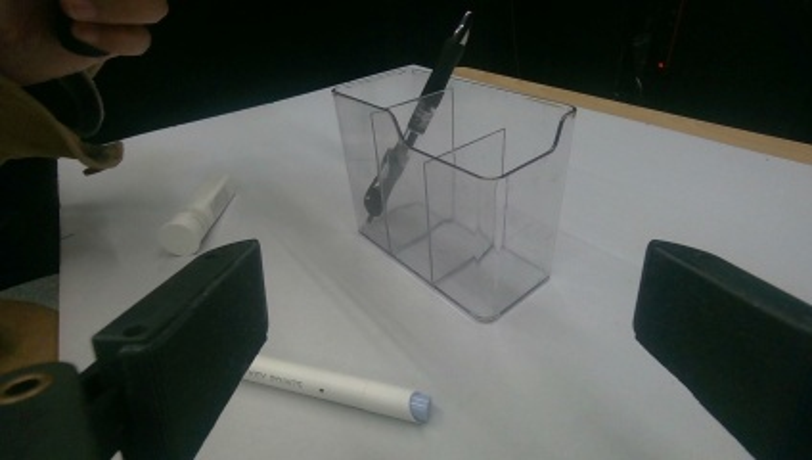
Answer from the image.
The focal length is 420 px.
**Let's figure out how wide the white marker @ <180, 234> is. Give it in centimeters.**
Approximately 2.1 cm.

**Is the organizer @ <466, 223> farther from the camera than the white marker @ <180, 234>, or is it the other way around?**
That's the white marker.

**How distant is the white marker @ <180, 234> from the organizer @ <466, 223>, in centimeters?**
It comes to 20.4 cm.

